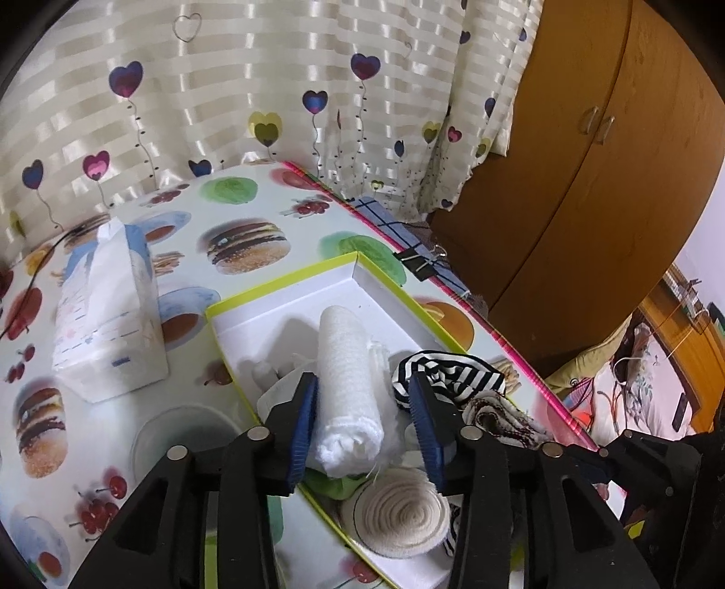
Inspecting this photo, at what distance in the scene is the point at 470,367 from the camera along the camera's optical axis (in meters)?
0.193

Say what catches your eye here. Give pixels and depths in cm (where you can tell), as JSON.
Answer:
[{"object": "binder clip", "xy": [417, 263], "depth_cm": 32.6}, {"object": "cream rolled cloth", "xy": [393, 517], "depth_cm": 8.6}, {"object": "black-and-white striped cloth", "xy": [449, 374], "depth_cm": 19.5}, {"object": "wooden wardrobe", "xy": [588, 181]}, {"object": "tissue pack", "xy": [108, 312]}, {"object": "white rolled towel", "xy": [349, 385], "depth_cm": 11.1}]

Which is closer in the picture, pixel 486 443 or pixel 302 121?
pixel 486 443

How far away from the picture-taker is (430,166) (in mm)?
780

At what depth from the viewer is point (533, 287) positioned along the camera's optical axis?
0.809m

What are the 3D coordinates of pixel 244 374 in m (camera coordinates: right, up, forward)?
(-0.089, -0.050, 0.193)

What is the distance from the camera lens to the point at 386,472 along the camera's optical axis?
107mm

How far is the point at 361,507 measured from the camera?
9.2cm

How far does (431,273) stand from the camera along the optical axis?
32.0 cm

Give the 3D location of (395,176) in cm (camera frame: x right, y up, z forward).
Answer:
(9.2, 35.9, 69.7)

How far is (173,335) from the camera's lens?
0.197 metres

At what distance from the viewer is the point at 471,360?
0.642 ft

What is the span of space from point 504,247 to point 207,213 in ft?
2.840

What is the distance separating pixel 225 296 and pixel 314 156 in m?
0.370

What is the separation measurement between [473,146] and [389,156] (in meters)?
0.263

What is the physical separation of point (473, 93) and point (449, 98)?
0.253 feet

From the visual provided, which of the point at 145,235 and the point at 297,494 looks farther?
the point at 145,235

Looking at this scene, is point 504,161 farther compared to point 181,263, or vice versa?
point 504,161
